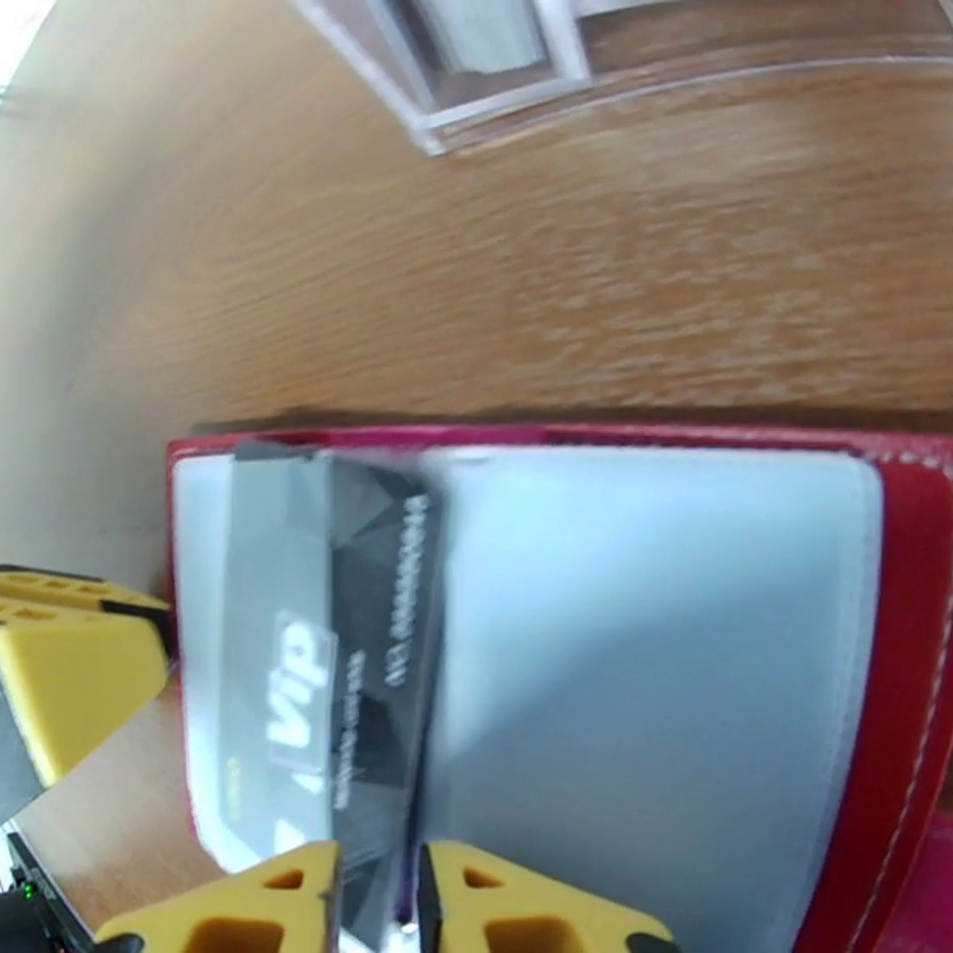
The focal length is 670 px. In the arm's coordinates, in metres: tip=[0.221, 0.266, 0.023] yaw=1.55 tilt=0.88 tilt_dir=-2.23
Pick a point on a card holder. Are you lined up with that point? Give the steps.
Card holder: at (925, 629)
Going straight down, the gripper lands at: (466, 821)
Error right in the picture ≈ 0.065 m
Error up in the picture ≈ 0.036 m
Picture right, in the arm's axes = (cos(yaw), sin(yaw)) = (cos(1.55), sin(1.55)) = (0.021, 1.000)
Picture up, in the arm's axes = (-sin(yaw), cos(yaw)) = (-1.000, 0.021)
Move = error right × picture right + error up × picture up = 0.065 × (0.021, 1.000) + 0.036 × (-1.000, 0.021) = (-0.035, 0.066) m
Goal = tip + move = (0.221, 0.266) + (-0.035, 0.066) = (0.186, 0.332) m
Distance to move = √((-0.035)² + 0.066²) = 0.075 m
Lined up (within 0.02 m)? 0.075 ≥ 0.02, so no
